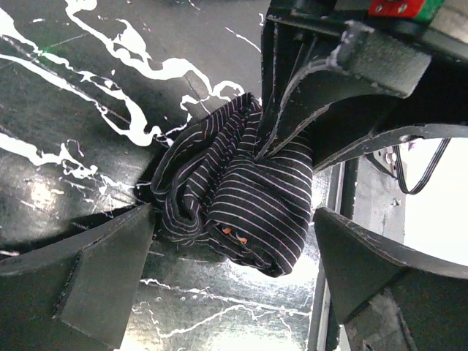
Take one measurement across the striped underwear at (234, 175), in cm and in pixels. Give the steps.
True span: about 8.3 cm
Opposite edges: (167, 152), (310, 202)
Apparent span = sqrt((310 - 167)^2 + (202 - 152)^2) = 151 px
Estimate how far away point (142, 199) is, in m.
0.152
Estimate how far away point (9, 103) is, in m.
0.120
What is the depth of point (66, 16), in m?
0.137
